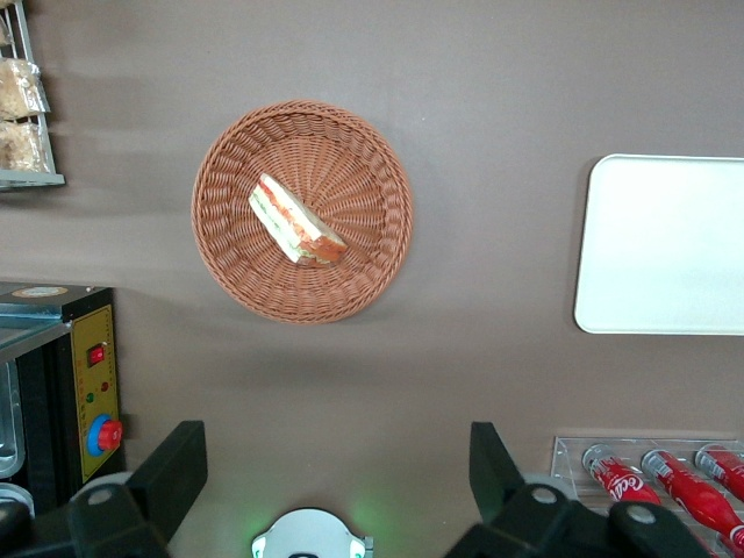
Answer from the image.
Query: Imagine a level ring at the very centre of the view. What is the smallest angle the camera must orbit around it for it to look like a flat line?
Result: 79 deg
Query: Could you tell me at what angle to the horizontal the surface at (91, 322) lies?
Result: 88 deg
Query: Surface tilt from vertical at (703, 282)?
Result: 90 deg
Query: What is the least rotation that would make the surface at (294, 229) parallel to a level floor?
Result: 45 deg
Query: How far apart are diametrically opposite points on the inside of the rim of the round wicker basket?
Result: 274 mm
